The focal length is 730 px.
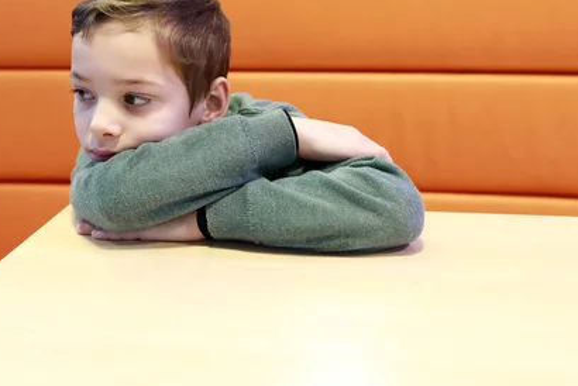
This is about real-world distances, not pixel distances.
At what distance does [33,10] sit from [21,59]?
9 cm

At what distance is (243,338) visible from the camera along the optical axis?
0.55 metres

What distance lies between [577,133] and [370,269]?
2.19 ft

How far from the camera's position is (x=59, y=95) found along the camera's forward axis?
1.27 metres

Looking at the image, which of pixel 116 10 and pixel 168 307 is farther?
pixel 116 10

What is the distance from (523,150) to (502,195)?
88mm

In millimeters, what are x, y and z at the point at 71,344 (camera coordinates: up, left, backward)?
(-111, 160, -534)

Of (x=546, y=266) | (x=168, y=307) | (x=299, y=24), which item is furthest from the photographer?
(x=299, y=24)

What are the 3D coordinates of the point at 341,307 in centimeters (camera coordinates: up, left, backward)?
(-10, -4, -61)

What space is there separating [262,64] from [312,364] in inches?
32.3

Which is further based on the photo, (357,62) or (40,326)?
(357,62)

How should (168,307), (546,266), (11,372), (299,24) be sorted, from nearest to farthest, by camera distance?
1. (11,372)
2. (168,307)
3. (546,266)
4. (299,24)

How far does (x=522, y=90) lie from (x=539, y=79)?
34 mm

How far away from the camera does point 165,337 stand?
549 millimetres

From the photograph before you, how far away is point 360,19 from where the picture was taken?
3.99 feet

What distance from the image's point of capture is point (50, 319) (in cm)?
58

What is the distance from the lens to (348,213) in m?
0.74

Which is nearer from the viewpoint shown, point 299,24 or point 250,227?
point 250,227

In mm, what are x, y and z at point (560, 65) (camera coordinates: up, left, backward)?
(211, -448, -1219)

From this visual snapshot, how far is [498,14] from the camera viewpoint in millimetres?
1202

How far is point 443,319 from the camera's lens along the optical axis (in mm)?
595

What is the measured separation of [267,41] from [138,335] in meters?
0.78

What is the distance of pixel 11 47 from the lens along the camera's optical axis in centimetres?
127
